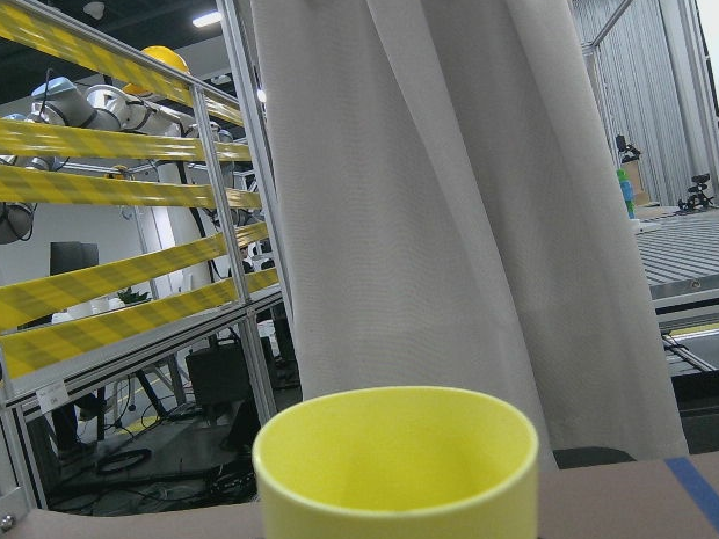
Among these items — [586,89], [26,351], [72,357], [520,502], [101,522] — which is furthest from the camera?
[72,357]

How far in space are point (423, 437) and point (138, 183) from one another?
171.0cm

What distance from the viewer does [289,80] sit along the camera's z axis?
0.856 metres

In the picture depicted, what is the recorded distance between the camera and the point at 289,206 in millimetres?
857

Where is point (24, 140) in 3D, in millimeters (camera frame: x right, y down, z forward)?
(-798, -307, 1280)

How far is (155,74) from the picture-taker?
6.279 ft

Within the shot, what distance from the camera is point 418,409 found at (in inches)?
6.59

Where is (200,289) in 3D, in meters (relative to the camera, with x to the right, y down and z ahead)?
(-0.567, 0.070, 1.914)

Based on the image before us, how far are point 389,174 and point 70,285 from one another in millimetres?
923

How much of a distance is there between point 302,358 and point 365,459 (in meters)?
0.705

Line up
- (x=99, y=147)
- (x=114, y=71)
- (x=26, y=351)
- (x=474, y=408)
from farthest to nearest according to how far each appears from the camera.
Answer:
(x=114, y=71) > (x=99, y=147) > (x=26, y=351) > (x=474, y=408)

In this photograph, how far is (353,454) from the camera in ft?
0.553

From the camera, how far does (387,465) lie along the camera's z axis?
169 mm

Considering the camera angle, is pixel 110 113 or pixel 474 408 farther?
pixel 110 113

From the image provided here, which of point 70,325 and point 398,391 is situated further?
point 70,325

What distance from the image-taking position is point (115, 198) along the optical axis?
5.138ft

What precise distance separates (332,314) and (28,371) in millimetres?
744

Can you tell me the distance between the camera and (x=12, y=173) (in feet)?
4.022

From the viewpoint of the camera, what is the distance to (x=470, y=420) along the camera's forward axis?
0.158m

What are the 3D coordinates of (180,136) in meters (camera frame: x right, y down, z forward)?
(-0.711, -0.529, 2.136)

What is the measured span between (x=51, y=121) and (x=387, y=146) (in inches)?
48.63

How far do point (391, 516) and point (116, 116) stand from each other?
1.947m

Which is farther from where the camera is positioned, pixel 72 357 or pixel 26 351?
pixel 72 357
